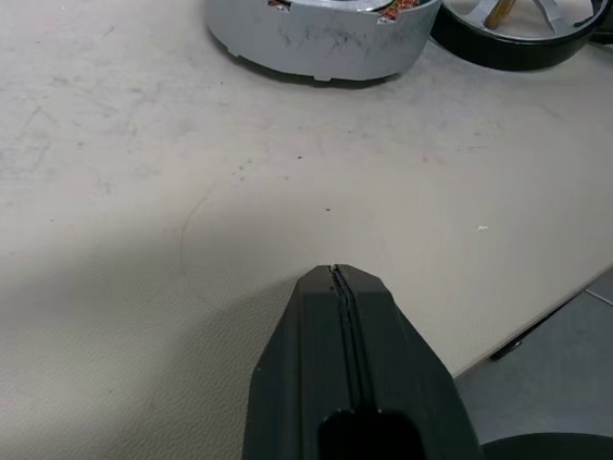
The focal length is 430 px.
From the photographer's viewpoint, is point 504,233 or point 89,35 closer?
point 504,233

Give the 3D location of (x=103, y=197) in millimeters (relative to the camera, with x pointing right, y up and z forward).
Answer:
(-54, 9, 112)

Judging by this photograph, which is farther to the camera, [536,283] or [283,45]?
[283,45]

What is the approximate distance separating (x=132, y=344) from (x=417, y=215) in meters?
0.083

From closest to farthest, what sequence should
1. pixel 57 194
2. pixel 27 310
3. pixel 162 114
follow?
pixel 27 310 < pixel 57 194 < pixel 162 114

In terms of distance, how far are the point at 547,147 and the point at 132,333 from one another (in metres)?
0.149

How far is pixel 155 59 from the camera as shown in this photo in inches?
6.06

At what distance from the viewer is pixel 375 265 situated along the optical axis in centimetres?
11.1

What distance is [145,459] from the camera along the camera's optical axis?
0.076m

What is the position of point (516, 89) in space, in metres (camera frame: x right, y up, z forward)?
(0.086, 0.057, 0.177)

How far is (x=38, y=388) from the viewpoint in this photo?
81mm

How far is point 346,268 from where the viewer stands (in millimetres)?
100

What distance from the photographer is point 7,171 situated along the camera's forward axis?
0.113m

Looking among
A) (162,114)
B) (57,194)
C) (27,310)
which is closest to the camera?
(27,310)

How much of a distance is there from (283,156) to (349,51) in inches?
1.74

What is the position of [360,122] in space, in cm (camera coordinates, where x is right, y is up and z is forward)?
(1.8, 3.7, 14.8)

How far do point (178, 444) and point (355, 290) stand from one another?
0.044 meters

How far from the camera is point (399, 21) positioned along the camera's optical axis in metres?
0.141

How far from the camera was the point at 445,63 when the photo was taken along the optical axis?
182mm

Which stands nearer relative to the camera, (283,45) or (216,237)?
(216,237)

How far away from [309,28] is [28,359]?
119 millimetres

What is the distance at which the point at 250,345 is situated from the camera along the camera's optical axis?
3.63 inches
